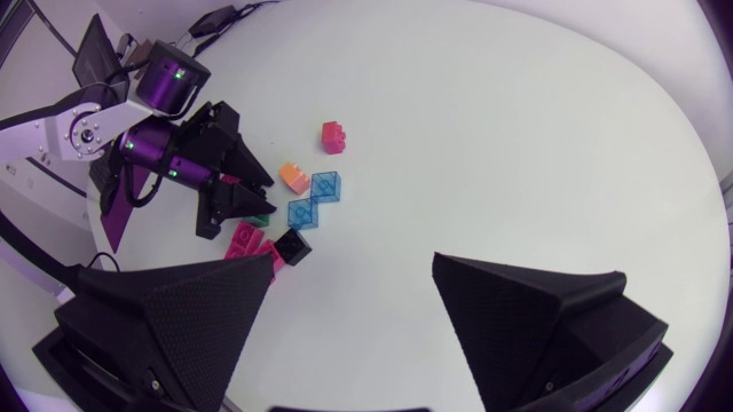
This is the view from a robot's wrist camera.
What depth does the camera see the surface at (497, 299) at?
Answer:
64mm
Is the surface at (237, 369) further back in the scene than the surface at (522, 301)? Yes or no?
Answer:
Yes
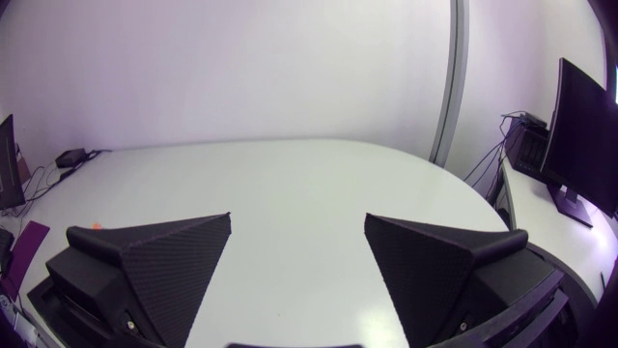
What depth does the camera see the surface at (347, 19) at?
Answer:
651mm
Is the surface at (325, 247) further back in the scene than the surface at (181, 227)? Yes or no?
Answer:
Yes
